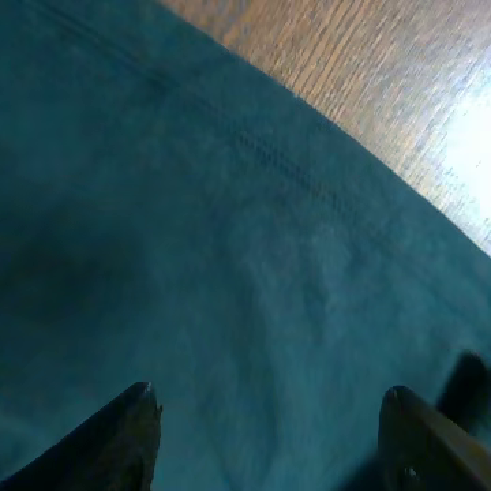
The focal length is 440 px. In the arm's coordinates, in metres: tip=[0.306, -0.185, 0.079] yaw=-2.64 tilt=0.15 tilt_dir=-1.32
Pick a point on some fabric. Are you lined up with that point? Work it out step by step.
Fabric: pixel (119, 225)
Going straight down, the gripper lands at: (261, 271)
Gap right in the image ≈ -0.055 m
Gap up in the image ≈ 0.020 m
Image right, in the arm's axes = (cos(yaw), sin(yaw)) = (cos(-2.64), sin(-2.64)) = (-0.877, -0.481)
Image up, in the arm's axes = (-sin(yaw), cos(yaw)) = (0.481, -0.877)
Move = gap right × image right + gap up × image up = -0.055 × (-0.877, -0.481) + 0.020 × (0.481, -0.877) = (0.058, 0.009) m
Target = tip + move = (0.306, -0.185) + (0.058, 0.009) = (0.364, -0.176) m
Length of the move = √(0.058² + 0.009²) = 0.059 m
Lined up (within 0.02 m)? 0.059 ≥ 0.02, so no
